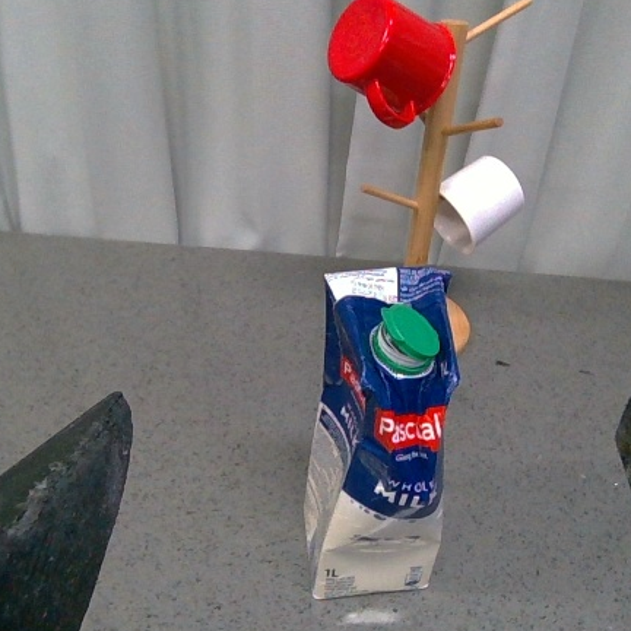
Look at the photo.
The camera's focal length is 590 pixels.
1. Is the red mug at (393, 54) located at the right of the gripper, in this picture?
yes
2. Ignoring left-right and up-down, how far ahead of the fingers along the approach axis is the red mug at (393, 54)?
0.358 metres
